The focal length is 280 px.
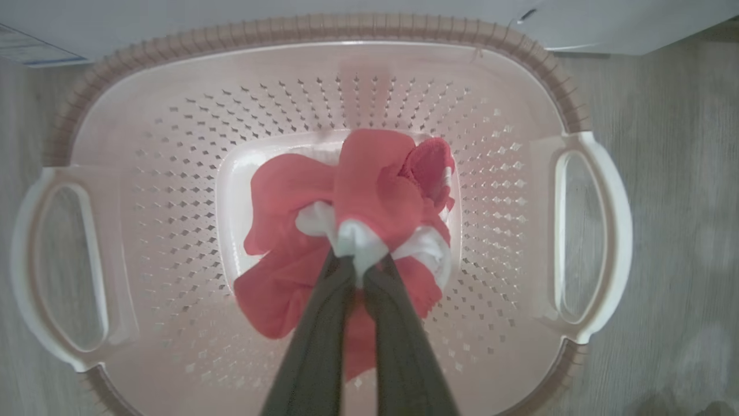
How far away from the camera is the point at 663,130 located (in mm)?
351

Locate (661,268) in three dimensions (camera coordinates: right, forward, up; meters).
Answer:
(0.401, 0.373, -0.068)

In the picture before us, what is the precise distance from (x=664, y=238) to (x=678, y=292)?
0.09 m

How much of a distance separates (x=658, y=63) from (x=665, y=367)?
42.4cm

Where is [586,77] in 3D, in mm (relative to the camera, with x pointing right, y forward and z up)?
(262, 334, 173)

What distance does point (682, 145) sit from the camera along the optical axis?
1.167 ft

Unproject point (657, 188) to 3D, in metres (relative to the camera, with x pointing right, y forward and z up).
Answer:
(0.379, 0.359, 0.040)

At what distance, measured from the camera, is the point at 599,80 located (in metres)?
0.34

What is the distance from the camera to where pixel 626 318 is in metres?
0.38

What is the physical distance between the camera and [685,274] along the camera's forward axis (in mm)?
379

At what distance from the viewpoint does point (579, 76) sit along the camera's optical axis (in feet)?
1.09

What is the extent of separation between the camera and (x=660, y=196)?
360 mm

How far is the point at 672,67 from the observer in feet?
1.12

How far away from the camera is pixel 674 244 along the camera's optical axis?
371mm
